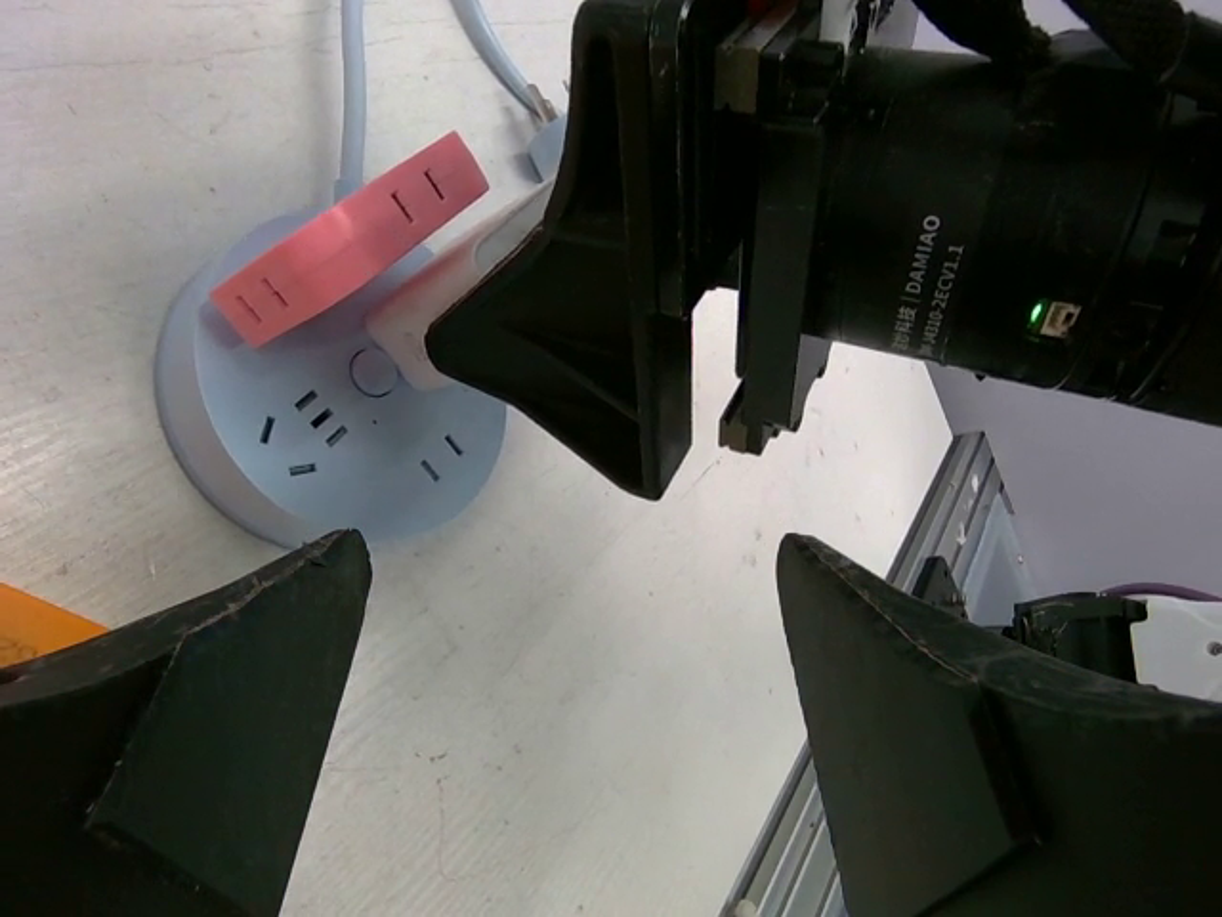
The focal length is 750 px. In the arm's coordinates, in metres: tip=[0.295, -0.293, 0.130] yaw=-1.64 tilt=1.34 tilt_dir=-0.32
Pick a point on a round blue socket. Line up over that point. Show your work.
Round blue socket: at (302, 434)
Spot straight below the gripper: (307, 609)
Gap right in the picture ≈ -0.019 m
Gap up in the picture ≈ 0.044 m
Picture right, in the arm's axes = (cos(yaw), sin(yaw)) = (cos(-1.64), sin(-1.64)) = (-0.069, -0.998)
Picture up, in the arm's axes = (-sin(yaw), cos(yaw)) = (0.998, -0.069)
Move = gap right · picture right + gap up · picture up = -0.019 · (-0.069, -0.998) + 0.044 · (0.998, -0.069) = (0.045, 0.016) m
Target = tip + move = (0.295, -0.293) + (0.045, 0.016) = (0.340, -0.277) m
Length of the move = √(0.045² + 0.016²) = 0.048 m
Lined up to begin with (within 0.02 m)? 0.048 ≥ 0.02, so no
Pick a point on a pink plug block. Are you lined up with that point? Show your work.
Pink plug block: at (350, 243)
Spot straight below the gripper: (307, 609)
Gap right in the picture ≈ -0.037 m, ignoring height (the point only appears right of the landing spot because of the viewpoint)
Gap up in the picture ≈ 0.071 m
Picture right, in the arm's axes = (cos(yaw), sin(yaw)) = (cos(-1.64), sin(-1.64)) = (-0.069, -0.998)
Picture up, in the arm's axes = (-sin(yaw), cos(yaw)) = (0.998, -0.069)
Move = gap right · picture right + gap up · picture up = -0.037 · (-0.069, -0.998) + 0.071 · (0.998, -0.069) = (0.073, 0.032) m
Target = tip + move = (0.295, -0.293) + (0.073, 0.032) = (0.368, -0.261) m
Length of the move = √(0.073² + 0.032²) = 0.080 m
Lined up (within 0.02 m)? 0.080 ≥ 0.02, so no
